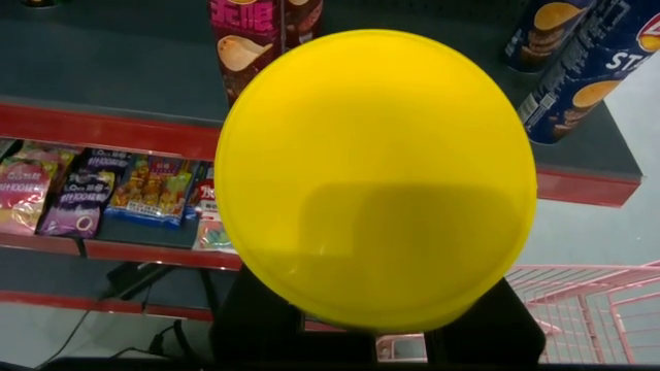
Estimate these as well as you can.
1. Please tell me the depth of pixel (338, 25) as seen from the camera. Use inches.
20.8
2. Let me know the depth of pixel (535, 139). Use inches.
16.9
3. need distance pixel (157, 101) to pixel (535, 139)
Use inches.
18.4
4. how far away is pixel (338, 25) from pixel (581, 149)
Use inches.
15.0
